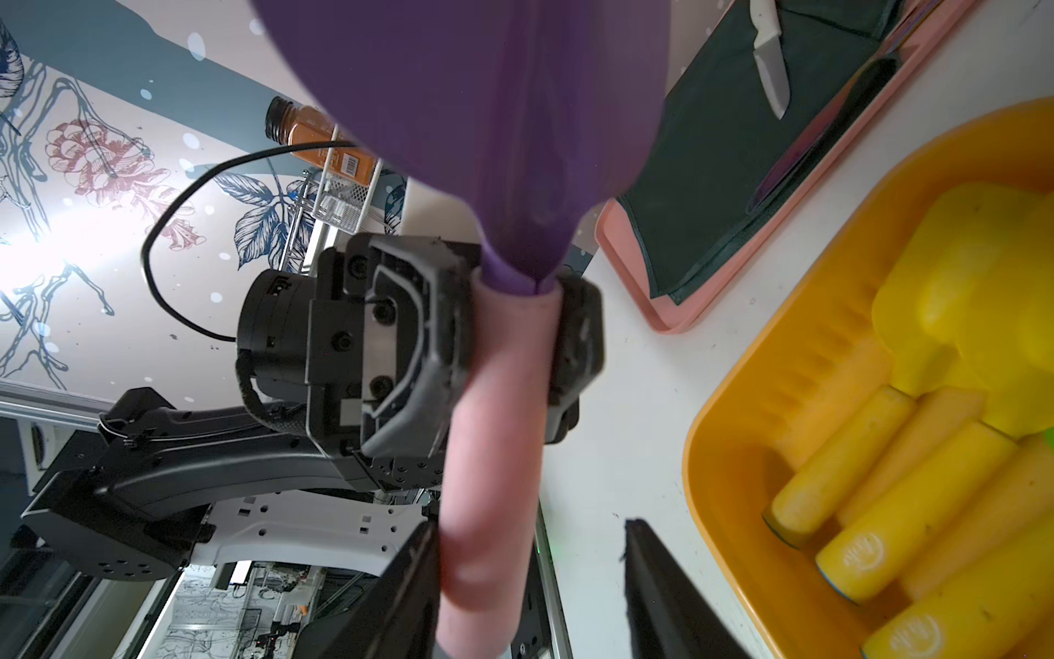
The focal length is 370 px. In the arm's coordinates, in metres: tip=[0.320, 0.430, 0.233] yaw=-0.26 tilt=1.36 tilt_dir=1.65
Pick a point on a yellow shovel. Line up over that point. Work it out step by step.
Yellow shovel: at (949, 245)
Spot straight below the gripper: (892, 608)
Error right in the picture: about 0.108 m
Error up in the picture: about 0.124 m
Picture right, in the arm's axes = (cos(yaw), sin(yaw)) = (cos(-0.26), sin(-0.26)) = (0.966, -0.257)
Picture up, in the arm's axes = (-sin(yaw), cos(yaw)) = (0.257, 0.966)
Move = error right * picture right + error up * picture up = 0.108 * (0.966, -0.257) + 0.124 * (0.257, 0.966) = (0.136, 0.092) m
Target = tip + move = (0.320, 0.430) + (0.136, 0.092) = (0.456, 0.522) m
Length of the move = sqrt(0.136^2 + 0.092^2) = 0.164 m
Lined up before the move (within 0.02 m)? 0.164 >= 0.02, so no
